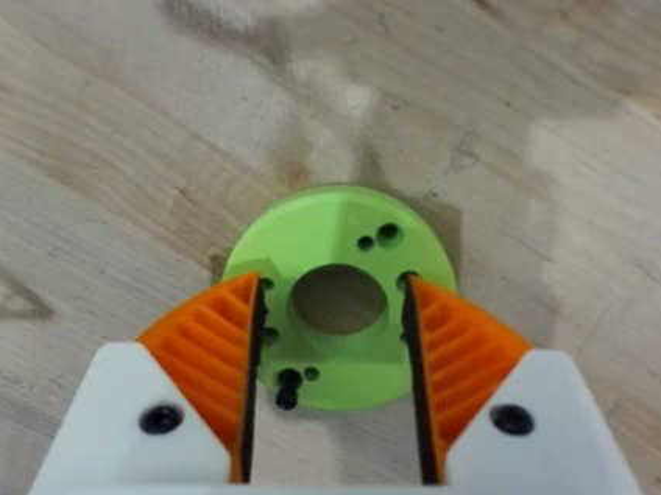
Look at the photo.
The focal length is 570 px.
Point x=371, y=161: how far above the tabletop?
0.0 cm
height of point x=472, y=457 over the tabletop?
13.7 cm
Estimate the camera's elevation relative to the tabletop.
21.3 cm
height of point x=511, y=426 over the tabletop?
13.0 cm
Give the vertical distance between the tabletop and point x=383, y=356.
1.8 cm
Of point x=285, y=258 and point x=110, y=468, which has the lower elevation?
point x=285, y=258
